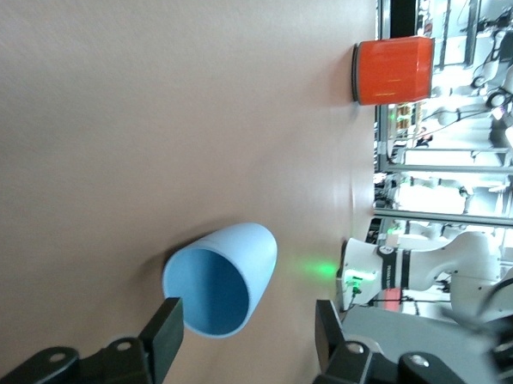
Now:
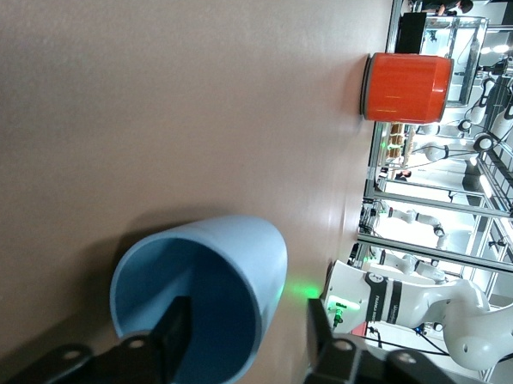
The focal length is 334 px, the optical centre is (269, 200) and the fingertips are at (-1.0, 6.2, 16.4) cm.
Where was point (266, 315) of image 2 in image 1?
[256, 299]
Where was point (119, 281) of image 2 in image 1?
[167, 280]
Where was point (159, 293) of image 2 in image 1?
[193, 284]
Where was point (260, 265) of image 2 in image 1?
[252, 263]
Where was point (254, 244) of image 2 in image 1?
[247, 247]
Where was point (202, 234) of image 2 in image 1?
[211, 244]
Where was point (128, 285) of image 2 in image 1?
[174, 282]
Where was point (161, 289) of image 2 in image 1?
[194, 281]
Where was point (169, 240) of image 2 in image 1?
[193, 250]
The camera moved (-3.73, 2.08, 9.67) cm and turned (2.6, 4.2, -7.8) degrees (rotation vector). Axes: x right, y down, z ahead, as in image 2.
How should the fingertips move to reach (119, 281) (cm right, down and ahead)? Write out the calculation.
Same point in image 1: (167, 280)
Lens distortion: small
Corrected for the turn = (167, 280) rotated by (-2.6, -4.2, 7.8) degrees = (127, 282)
Disparity in x = 127 - 119 = 8 px, too small to triangulate
Estimated depth ≈ 16.0 cm
Right of the camera = (x - centre x) · depth / focal length = (119 - 269) · 16.0 / 334 = -7.2 cm
Down from the camera = (y - centre y) · depth / focal length = (281 - 200) · 16.0 / 334 = 3.9 cm
From the fingertips = (right, down, depth) - fingertips = (-7.2, 3.9, 16.0) - (-1.0, 6.2, 16.4) = (-6.2, -2.3, -0.4) cm
Would the fingertips close on that exact spot? no
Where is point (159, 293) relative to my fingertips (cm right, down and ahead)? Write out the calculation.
Same point in image 1: (193, 284)
Lens distortion: small
Corrected for the turn = (193, 284) rotated by (-2.6, -4.2, 7.8) degrees = (154, 289)
Disparity in x = 154 - 159 = -5 px, too small to triangulate
Estimated depth ≈ 18.7 cm
Right of the camera = (x - centre x) · depth / focal length = (159 - 269) · 18.7 / 334 = -6.2 cm
Down from the camera = (y - centre y) · depth / focal length = (293 - 200) · 18.7 / 334 = 5.2 cm
From the fingertips = (right, down, depth) - fingertips = (-6.2, 5.2, 18.7) - (-1.0, 6.2, 16.4) = (-5.2, -1.0, 2.3) cm
Would the fingertips close on that exact spot? no
